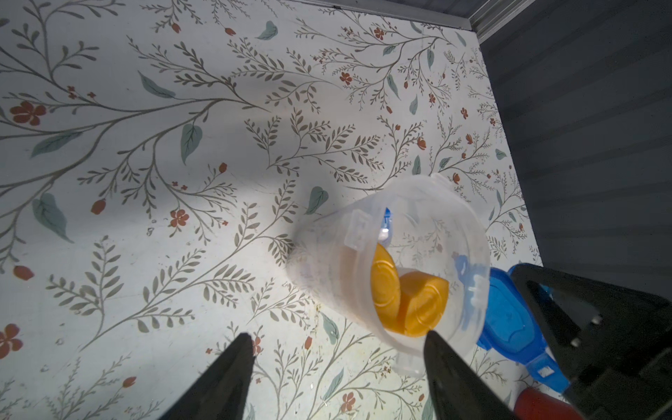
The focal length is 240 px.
[request] How far must the arm move sideways so the gripper is aligned with the flowered table cover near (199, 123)? A rough figure will do.
[reply] Left by 113 millimetres.
[request] up or down in the picture so the gripper points at the flowered table cover
[reply] Up.
[request] Along the approach vector, what's the offset from the TCP to the flowered table cover? A rough figure will do.
[reply] 145 millimetres.
